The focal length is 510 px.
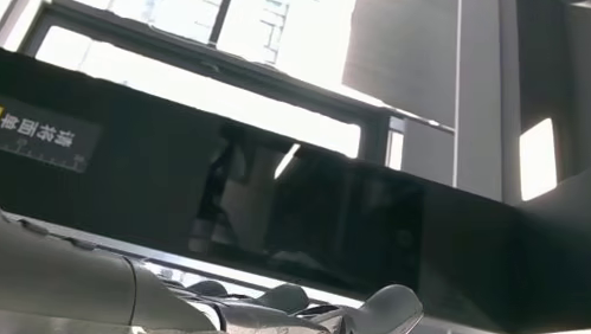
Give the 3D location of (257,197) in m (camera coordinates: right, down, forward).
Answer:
(-0.035, 0.028, 0.475)

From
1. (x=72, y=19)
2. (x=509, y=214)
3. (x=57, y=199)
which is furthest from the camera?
(x=72, y=19)

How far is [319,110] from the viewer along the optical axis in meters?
3.181

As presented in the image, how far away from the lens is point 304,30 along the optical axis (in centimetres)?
338.6

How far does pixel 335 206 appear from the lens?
50.0cm

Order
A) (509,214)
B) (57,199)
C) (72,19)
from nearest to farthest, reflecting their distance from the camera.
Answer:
(57,199) → (509,214) → (72,19)

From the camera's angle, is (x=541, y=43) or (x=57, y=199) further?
(x=541, y=43)

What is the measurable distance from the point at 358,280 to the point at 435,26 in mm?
3590

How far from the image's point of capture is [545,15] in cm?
376.5

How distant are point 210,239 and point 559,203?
0.352 m

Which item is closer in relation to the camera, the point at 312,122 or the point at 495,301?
the point at 495,301

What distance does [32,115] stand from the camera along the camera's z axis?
42.8cm

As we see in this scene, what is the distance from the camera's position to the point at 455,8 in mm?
3867

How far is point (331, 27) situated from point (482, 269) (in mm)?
3110

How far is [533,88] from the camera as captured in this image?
3.513 m

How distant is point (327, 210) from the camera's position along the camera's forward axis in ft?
1.626

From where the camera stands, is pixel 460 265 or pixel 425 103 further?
pixel 425 103

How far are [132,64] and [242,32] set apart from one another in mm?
737

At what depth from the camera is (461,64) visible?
3696 mm

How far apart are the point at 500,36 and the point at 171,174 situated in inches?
154.93

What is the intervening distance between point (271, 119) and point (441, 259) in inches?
101.73

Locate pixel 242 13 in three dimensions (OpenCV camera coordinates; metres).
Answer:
(-0.344, -0.989, 3.273)

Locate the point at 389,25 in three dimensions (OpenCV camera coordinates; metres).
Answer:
(0.661, -1.003, 3.605)
